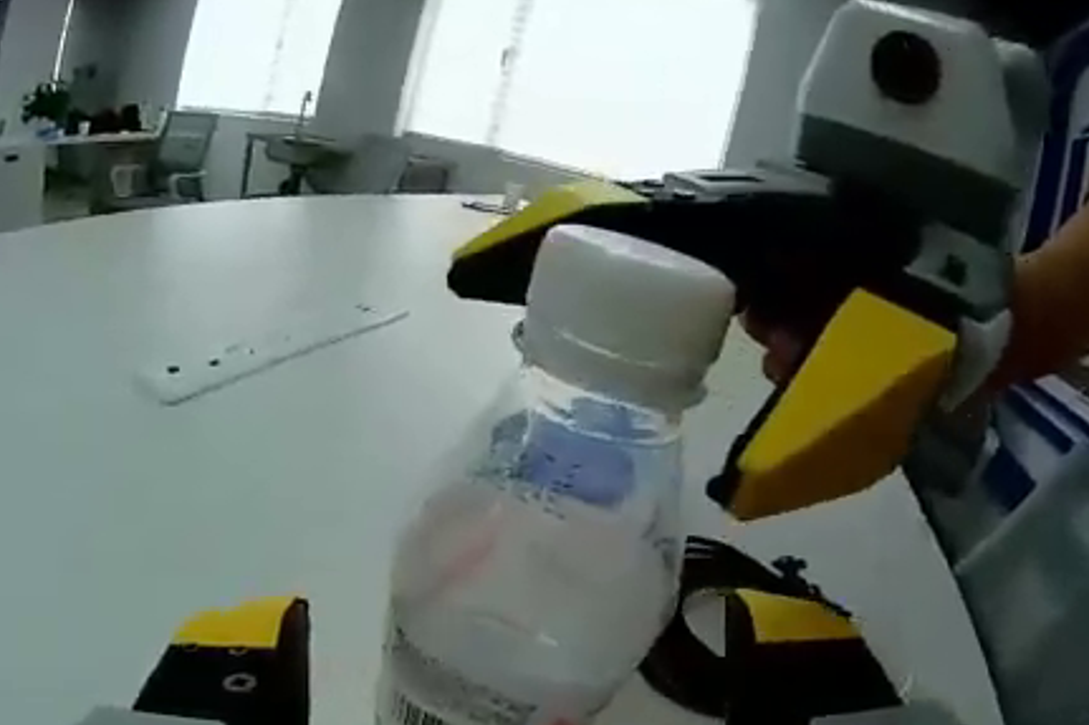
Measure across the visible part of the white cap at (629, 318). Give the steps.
Real size ~ 3.0 cm
Edges: (529, 287), (722, 347)
Size in pixels = sqrt((722 - 529)**2 + (347 - 287)**2) = 202 px
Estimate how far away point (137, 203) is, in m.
2.291
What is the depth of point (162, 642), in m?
0.154
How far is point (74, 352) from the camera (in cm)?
30.9
